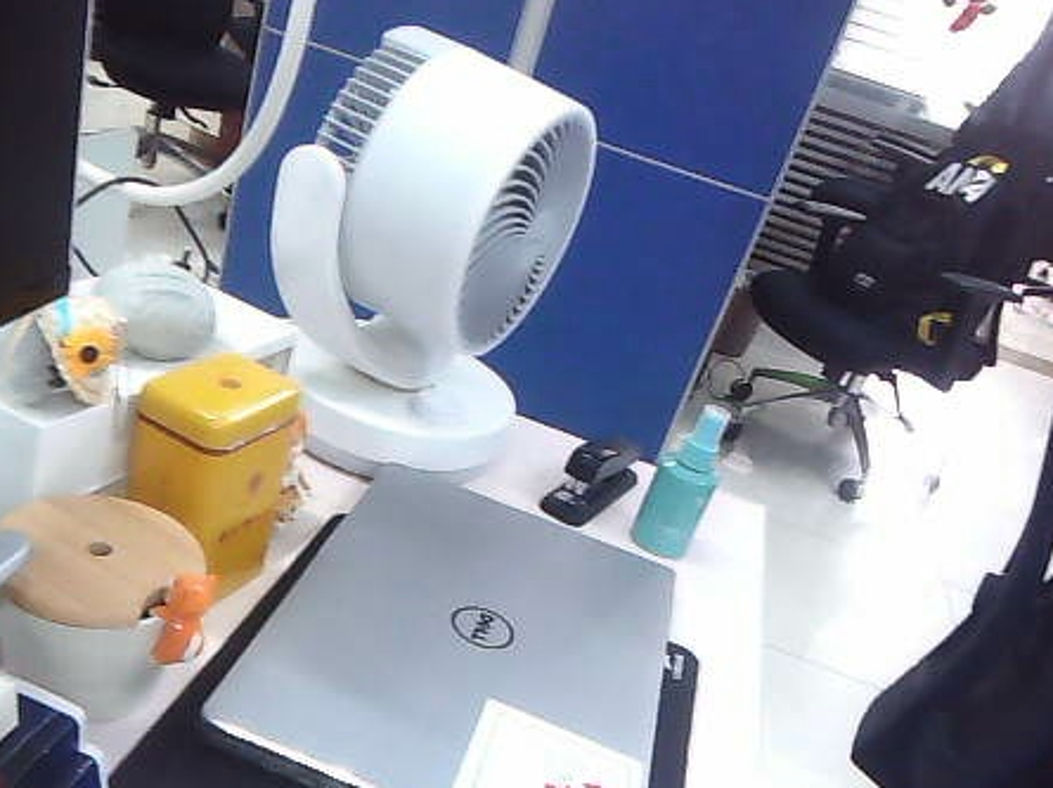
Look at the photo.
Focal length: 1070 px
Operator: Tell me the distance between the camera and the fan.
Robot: ~28.1 in.
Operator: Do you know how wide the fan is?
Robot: ~8.5 in.
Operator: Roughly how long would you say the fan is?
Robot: ~12.1 in.
